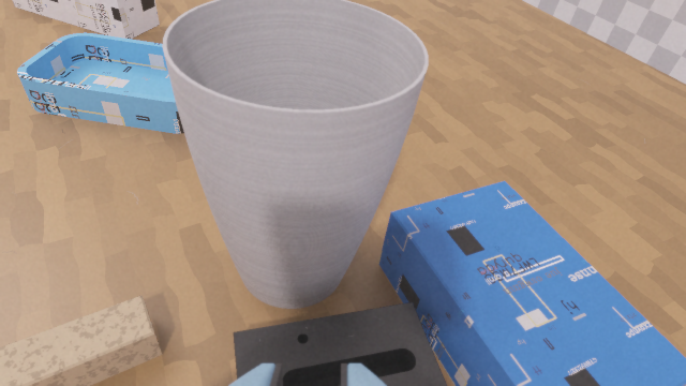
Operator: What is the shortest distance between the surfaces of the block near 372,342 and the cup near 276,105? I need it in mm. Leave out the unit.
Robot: 14
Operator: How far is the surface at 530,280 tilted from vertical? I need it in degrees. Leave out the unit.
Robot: 90
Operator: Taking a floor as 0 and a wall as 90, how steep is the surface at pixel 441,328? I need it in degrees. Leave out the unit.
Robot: 90
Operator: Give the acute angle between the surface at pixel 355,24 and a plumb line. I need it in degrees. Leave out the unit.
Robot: 2
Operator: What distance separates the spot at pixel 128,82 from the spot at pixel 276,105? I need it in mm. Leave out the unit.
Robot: 174
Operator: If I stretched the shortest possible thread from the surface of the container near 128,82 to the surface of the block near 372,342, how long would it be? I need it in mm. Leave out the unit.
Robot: 160
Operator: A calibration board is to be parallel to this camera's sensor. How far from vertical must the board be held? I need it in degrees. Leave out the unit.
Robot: 43
